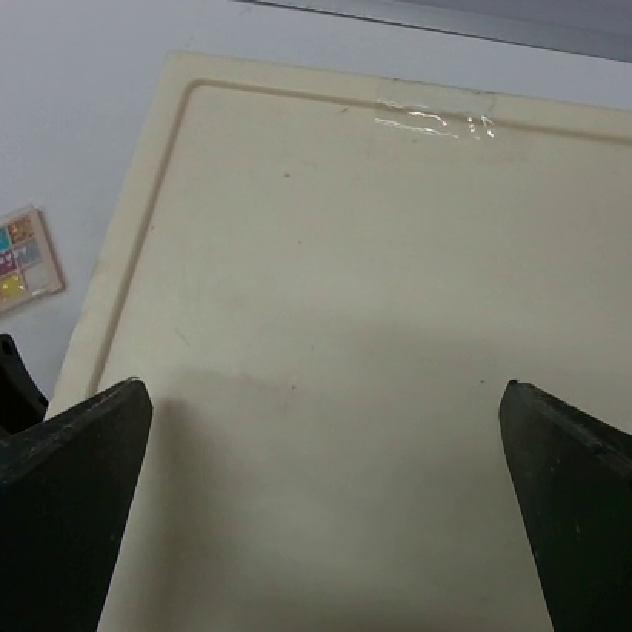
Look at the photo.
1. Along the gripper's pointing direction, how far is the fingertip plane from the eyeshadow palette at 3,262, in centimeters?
Close to 22.8 centimeters.
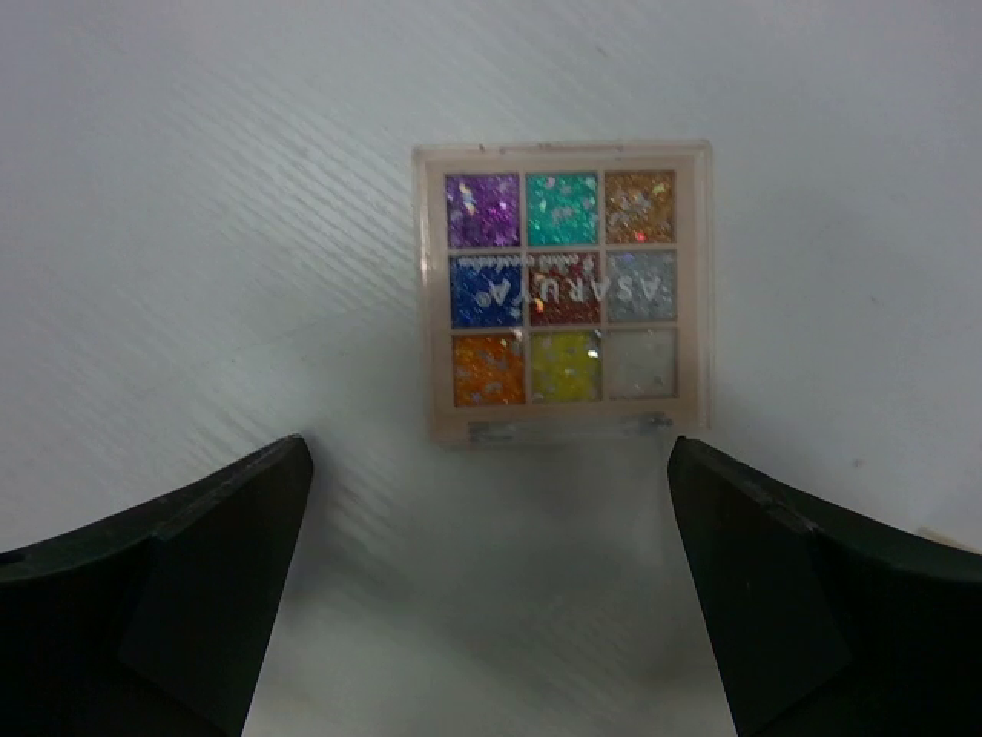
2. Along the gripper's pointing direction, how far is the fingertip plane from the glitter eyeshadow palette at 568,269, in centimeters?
Close to 3.5 centimeters.
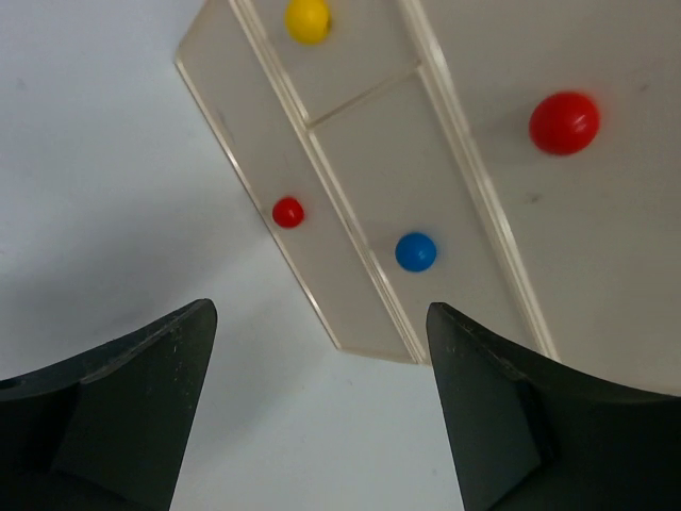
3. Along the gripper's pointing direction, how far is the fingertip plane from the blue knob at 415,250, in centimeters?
Close to 4.4 centimeters.
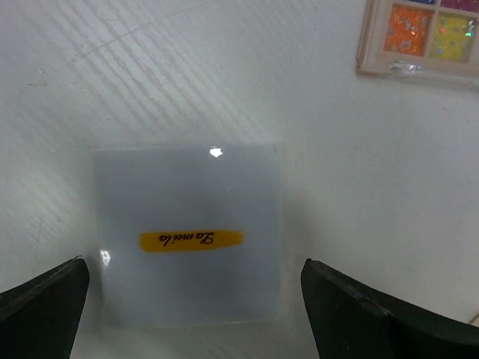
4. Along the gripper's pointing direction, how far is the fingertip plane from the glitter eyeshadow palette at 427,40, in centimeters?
Close to 6.8 centimeters.
